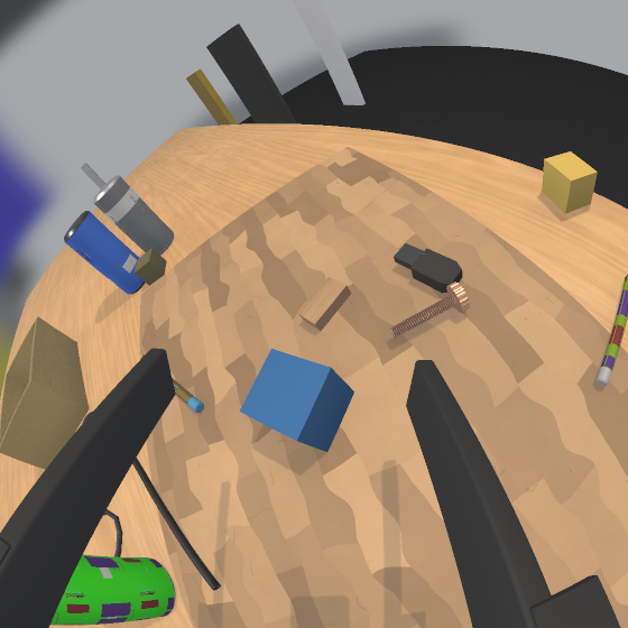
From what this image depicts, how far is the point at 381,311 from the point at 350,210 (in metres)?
0.123

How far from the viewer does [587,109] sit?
1.313 m

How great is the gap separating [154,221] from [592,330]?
0.496m

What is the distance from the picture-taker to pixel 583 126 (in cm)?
125.1

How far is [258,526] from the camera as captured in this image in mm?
160

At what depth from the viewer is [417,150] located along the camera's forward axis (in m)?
0.297

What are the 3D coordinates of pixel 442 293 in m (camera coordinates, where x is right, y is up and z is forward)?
(0.087, 0.014, 0.196)

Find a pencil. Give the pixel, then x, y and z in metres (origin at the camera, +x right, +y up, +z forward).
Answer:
(186, 396), at (-0.104, -0.068, 0.231)

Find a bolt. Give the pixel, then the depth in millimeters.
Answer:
(454, 299), 176 millimeters

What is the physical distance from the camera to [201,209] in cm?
44.2

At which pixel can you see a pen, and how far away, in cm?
(615,339), 11.8 cm

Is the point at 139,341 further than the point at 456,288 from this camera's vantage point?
Yes

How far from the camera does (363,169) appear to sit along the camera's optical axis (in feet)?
1.027

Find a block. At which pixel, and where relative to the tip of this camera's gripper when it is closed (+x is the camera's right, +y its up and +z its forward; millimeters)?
[324,303], offset (17, 31, 112)

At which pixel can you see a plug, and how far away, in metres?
(430, 267), 0.196 metres

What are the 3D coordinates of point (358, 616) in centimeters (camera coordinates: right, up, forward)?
(2.4, -16.4, 10.8)

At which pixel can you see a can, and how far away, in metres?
[121,584], 0.115 metres

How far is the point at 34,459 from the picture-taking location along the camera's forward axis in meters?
0.255

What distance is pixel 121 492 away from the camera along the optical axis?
217 millimetres

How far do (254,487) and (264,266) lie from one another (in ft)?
0.642

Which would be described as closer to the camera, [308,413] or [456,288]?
[308,413]

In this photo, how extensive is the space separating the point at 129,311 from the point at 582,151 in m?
2.256

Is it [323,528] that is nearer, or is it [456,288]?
[323,528]
